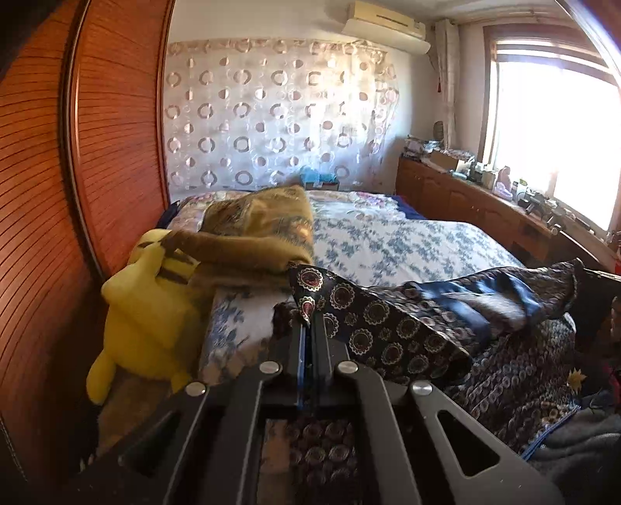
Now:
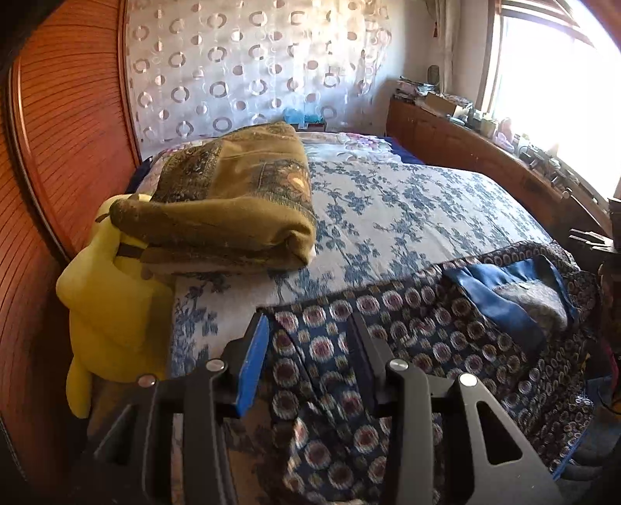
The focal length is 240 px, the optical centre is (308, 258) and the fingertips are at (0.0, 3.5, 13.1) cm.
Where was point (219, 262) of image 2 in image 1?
[248, 278]
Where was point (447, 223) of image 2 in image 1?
[420, 263]
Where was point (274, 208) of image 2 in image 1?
[287, 246]
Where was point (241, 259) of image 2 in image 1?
[263, 277]
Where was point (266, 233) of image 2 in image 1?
[281, 261]
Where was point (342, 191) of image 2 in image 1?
[338, 241]
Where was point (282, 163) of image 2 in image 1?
[294, 218]
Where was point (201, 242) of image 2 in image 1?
[237, 264]
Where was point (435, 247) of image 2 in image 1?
[405, 279]
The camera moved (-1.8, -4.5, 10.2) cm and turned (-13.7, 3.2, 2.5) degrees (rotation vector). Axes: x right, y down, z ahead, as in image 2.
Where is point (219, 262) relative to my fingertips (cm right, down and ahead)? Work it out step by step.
Same point in image 1: (248, 278)
Lens distortion: small
With the camera's turn undone = (248, 278) rotated by (13.7, -3.2, -2.5) degrees = (233, 223)
Disparity in y = 223 - 262 = -39 px
Pixels from centre = 223 - 258 = -35 px
Depth = (focal length × move down - pixels from centre × move ahead) / disparity = (240 × (-4.5) - (-35) × 10.2) / (-39) = (-1080 - (-357)) / (-39) = -723 / (-39) = 18.5 cm
Right of the camera ≈ -7.2 cm
Down from the camera ≈ 0.3 cm
Offset = (right, down, depth) - fingertips = (-7.2, 0.3, 18.5) - (0.0, 3.5, 13.1) = (-7.2, -3.2, 5.4) cm
Is that point where the fingertips would close? no
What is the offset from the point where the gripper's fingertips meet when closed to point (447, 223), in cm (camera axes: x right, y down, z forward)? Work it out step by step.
Same point in image 1: (420, 263)
Lens distortion: too large to triangulate
Depth by eye ≈ 29.0 cm
Right of the camera ≈ 19.4 cm
Down from the camera ≈ -4.8 cm
Offset = (right, down, depth) - fingertips = (19.4, -4.8, 29.0) - (0.0, 3.5, 13.1) = (19.4, -8.3, 15.9) cm
Is that point where the fingertips would close? no
